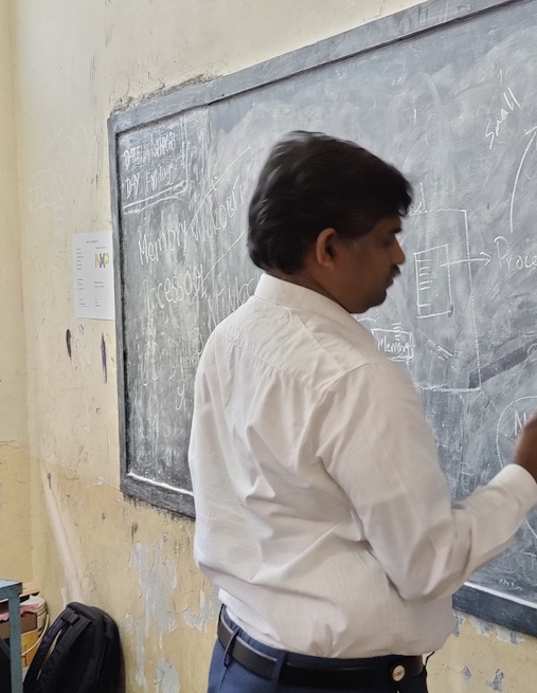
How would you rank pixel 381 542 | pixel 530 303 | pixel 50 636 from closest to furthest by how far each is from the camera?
pixel 381 542, pixel 530 303, pixel 50 636

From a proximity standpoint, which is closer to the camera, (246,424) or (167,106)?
(246,424)

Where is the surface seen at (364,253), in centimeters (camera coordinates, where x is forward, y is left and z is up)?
(129, -14, 13)

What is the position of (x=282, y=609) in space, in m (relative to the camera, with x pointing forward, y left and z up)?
(1.29, -0.02, -0.37)

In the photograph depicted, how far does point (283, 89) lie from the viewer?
2191 mm

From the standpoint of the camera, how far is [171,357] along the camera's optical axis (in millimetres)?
2745

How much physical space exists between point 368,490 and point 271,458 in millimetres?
157

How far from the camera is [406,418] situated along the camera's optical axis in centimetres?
116

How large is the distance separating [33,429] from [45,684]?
1.11 meters

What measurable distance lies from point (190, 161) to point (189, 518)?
1042 mm

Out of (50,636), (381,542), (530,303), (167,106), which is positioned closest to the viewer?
(381,542)

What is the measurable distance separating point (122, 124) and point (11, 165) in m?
1.11

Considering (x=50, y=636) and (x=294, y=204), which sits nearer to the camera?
(x=294, y=204)

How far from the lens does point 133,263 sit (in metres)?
2.93

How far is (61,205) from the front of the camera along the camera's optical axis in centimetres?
348

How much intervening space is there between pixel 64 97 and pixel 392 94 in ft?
6.27

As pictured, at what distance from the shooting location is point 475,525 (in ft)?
3.91

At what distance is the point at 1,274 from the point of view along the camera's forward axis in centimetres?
385

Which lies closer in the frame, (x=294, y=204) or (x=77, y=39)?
(x=294, y=204)

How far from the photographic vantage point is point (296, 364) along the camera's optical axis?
1.22 m

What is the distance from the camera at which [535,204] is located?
5.14ft

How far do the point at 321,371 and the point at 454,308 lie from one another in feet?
2.06

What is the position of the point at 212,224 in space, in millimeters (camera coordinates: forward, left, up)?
(2509, 155, 337)
